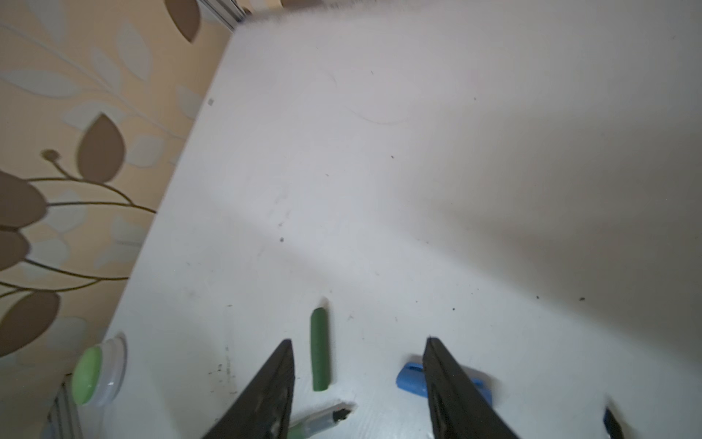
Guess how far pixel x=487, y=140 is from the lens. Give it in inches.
7.3
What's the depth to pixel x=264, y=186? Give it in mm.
307
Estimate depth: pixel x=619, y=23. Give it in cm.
16.2
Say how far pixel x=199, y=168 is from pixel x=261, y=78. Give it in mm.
172
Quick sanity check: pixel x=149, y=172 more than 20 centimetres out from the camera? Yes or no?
yes
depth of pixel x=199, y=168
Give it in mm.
405
